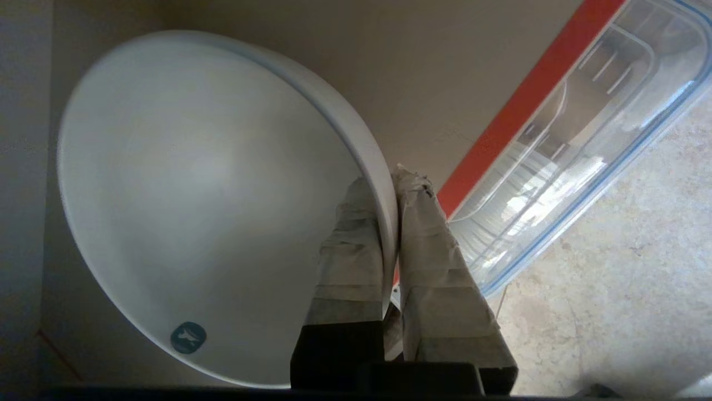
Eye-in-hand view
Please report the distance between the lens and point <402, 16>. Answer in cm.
Approximately 12.5 centimeters.
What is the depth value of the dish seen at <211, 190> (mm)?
Approximately 155 millimeters.
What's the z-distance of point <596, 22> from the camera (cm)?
Approximately 10.8 centimeters.
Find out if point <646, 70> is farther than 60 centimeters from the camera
No.
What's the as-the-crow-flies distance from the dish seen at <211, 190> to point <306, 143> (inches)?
Approximately 1.8 inches.
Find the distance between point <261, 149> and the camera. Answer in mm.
Approximately 151 millimeters.
